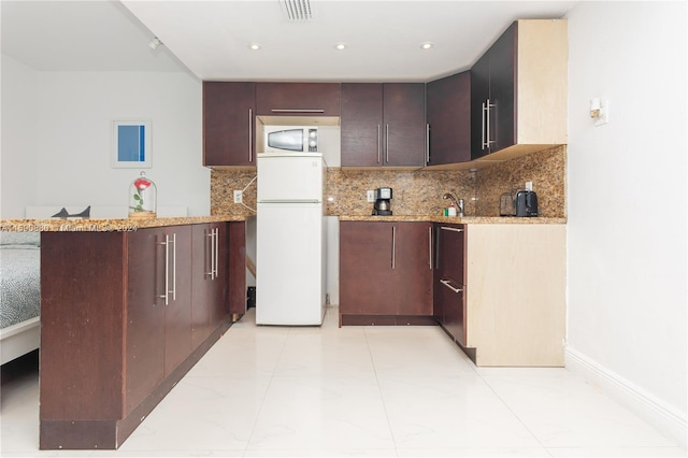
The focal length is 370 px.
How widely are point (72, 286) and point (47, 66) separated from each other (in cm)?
345

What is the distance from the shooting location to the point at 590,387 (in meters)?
1.89

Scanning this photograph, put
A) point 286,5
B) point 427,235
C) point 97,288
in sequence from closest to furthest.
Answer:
point 97,288 → point 286,5 → point 427,235

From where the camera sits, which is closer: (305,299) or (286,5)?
(286,5)

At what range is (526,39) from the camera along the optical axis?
2168mm

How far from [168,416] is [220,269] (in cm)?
119

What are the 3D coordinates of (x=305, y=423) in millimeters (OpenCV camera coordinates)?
(-157, 796, 1531)

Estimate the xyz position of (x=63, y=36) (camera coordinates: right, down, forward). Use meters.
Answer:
(-2.24, -1.54, 2.98)

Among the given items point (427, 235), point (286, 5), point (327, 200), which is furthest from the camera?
point (327, 200)

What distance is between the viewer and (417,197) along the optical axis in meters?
3.61

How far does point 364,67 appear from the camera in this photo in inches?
115

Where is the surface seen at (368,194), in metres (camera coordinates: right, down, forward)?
(0.23, -0.34, 3.60)

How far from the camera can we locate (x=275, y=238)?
2980 mm

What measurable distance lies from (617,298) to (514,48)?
1485 mm

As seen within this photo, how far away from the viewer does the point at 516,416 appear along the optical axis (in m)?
1.59

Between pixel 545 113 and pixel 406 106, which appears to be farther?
pixel 406 106

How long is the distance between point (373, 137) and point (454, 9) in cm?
126

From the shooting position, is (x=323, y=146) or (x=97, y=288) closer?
(x=97, y=288)

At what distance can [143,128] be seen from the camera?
3693mm

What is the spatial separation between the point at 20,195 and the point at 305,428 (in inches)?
148

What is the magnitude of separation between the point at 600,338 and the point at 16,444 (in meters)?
2.54

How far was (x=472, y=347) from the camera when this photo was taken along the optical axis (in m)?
2.18

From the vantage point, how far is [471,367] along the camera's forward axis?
2.17m
